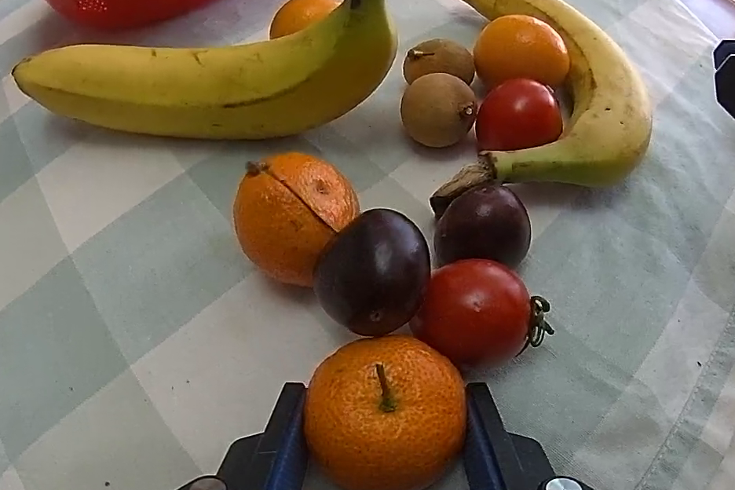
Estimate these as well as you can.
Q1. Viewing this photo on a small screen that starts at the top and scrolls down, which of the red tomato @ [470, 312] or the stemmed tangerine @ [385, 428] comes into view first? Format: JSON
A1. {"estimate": "the red tomato"}

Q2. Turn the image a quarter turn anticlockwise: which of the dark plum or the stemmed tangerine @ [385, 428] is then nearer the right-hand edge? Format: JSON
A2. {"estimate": "the stemmed tangerine"}

